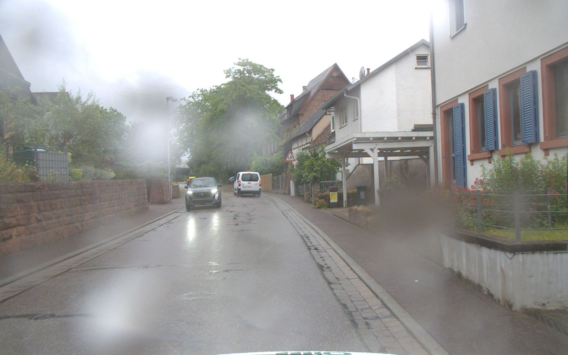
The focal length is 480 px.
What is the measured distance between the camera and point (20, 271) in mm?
8260

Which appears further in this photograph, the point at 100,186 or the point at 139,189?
the point at 139,189

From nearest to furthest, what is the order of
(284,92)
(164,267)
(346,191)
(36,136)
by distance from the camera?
(164,267) < (36,136) < (346,191) < (284,92)

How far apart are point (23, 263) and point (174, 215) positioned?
1170cm

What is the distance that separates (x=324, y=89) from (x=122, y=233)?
59.9 meters

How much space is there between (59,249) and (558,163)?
10.1 meters

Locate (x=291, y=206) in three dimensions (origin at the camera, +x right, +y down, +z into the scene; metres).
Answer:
(0.15, 1.51, 23.46)

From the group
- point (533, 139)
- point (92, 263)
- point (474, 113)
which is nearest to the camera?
point (92, 263)

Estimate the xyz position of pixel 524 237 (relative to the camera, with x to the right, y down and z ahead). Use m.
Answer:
(3.09, 0.78, 6.25)

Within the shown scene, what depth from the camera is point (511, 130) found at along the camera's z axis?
425 inches

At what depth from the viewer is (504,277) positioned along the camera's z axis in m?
5.44

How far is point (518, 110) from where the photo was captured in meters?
10.8

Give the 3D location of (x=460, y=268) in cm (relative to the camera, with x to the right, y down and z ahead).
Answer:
(244, 126, 678)

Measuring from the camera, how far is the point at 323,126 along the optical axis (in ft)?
131

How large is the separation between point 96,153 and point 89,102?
6.58 ft

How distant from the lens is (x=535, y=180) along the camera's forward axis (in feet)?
24.2

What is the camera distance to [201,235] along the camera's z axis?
42.1 feet

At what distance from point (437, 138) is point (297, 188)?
1767 cm

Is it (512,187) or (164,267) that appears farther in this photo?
(164,267)

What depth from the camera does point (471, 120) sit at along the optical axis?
12.4 meters

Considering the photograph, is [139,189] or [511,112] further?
[139,189]

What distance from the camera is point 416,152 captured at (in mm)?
21622

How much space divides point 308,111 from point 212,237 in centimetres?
5956
